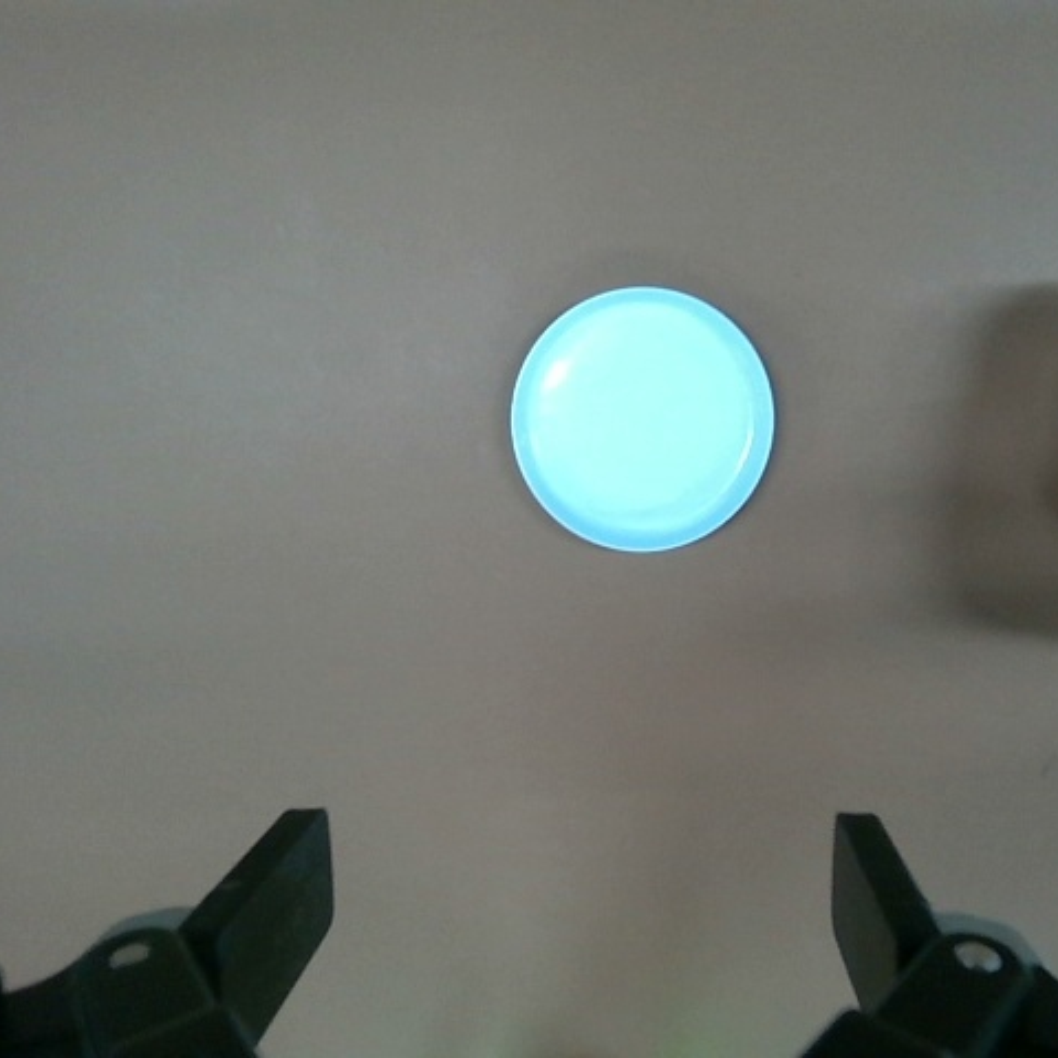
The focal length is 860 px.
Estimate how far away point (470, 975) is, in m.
0.70
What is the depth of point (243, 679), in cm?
65.8
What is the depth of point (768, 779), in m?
0.67
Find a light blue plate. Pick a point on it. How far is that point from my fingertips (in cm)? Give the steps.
Where the fingertips would meet: at (581, 861), depth ≈ 16.4 cm
Light blue plate: at (640, 406), depth ≈ 61.8 cm
Ahead = object depth - fingertip depth = 61.8 - 16.4 = 45.4 cm
Right of the fingertips ≈ 1.4 cm
Down from the fingertips ≈ -15.7 cm
Straight-line distance = sqrt(ahead^2 + right^2 + down^2) = sqrt(45.4^2 + 1.4^2 + (-15.7)^2) = 48.1 cm
